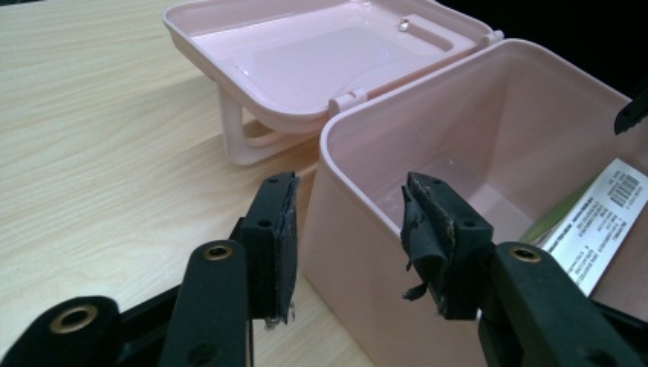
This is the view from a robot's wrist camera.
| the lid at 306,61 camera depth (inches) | 9.8 |
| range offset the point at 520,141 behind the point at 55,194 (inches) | 1.7 |
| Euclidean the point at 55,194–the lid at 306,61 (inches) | 8.3 |
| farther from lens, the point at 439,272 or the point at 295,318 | point at 295,318 |
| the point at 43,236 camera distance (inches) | 8.8 |
